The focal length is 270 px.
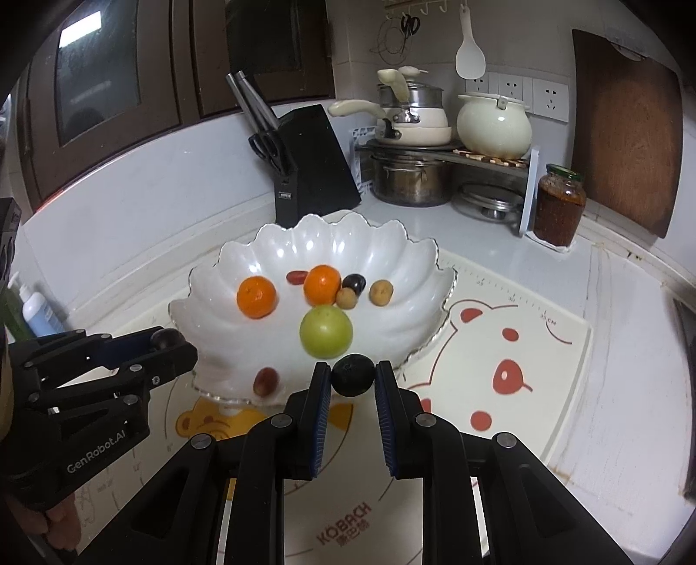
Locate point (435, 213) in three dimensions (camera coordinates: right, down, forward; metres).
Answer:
(0.174, -0.178, 0.521)

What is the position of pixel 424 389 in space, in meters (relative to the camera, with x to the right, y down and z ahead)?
(0.065, 0.080, 0.222)

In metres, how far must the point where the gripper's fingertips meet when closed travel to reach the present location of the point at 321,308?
0.112

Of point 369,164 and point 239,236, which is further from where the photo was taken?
point 369,164

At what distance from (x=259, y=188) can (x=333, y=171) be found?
6.35 inches

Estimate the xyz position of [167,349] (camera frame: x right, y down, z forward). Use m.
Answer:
(-0.105, 0.029, 0.125)

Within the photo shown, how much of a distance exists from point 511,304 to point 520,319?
2.7 centimetres

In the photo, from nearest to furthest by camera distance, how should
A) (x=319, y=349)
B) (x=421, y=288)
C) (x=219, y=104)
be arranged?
1. (x=319, y=349)
2. (x=421, y=288)
3. (x=219, y=104)

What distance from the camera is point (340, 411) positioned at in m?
0.213

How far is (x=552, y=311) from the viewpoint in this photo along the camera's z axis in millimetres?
274

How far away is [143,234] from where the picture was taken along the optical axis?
1.215 ft

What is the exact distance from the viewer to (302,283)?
33.7 centimetres

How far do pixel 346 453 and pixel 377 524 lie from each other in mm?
63

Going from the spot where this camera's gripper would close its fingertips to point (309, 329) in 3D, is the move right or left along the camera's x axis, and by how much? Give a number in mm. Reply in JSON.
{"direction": "left", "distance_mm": 38}

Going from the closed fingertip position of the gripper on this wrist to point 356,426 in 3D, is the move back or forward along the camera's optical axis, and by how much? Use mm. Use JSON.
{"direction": "forward", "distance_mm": 72}

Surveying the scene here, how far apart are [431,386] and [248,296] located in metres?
0.209

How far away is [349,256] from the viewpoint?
13.69 inches

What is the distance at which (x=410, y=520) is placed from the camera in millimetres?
136

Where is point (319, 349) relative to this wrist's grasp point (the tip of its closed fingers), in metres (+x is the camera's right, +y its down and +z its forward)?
(-0.029, 0.008, 0.101)

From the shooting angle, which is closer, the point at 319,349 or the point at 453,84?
the point at 319,349

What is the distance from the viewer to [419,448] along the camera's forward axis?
6.7 centimetres

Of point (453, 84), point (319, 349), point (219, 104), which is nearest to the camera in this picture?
point (319, 349)

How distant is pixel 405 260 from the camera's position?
0.307m

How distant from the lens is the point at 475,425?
7.38 inches

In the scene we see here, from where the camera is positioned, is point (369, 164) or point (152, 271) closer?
point (152, 271)

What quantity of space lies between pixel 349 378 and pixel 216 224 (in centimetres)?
47.5

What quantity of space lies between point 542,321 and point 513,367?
0.297ft
